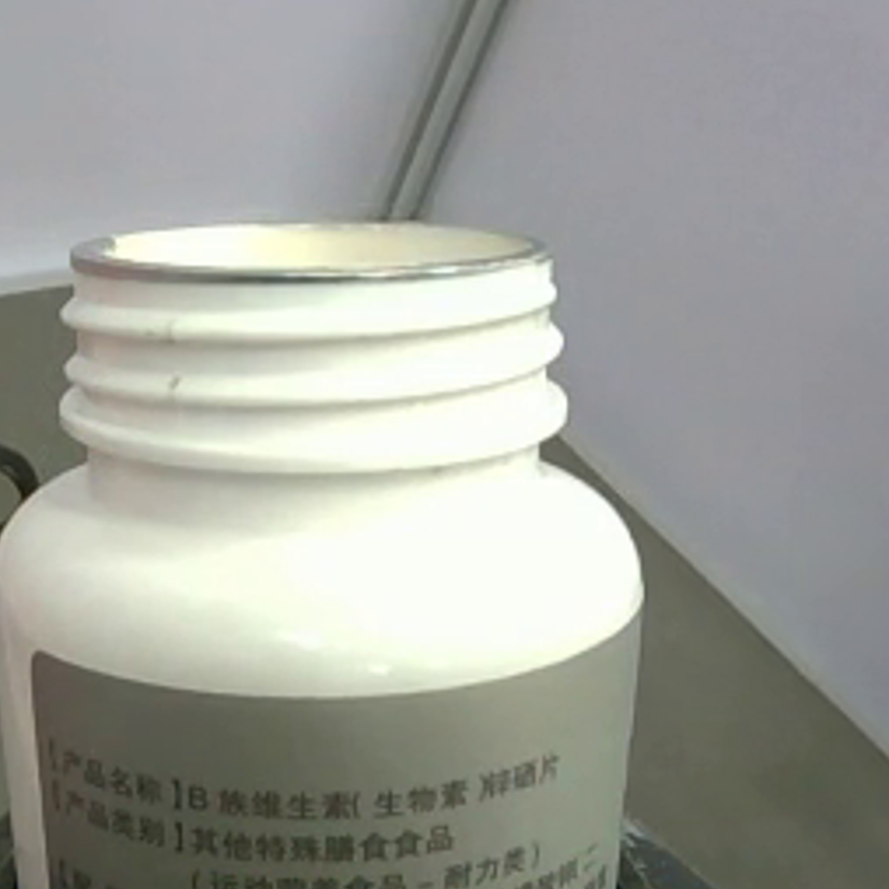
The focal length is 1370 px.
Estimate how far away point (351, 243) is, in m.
0.11
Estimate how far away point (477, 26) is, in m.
0.91
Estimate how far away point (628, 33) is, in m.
0.85
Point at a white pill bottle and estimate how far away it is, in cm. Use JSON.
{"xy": [313, 635], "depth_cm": 8.7}
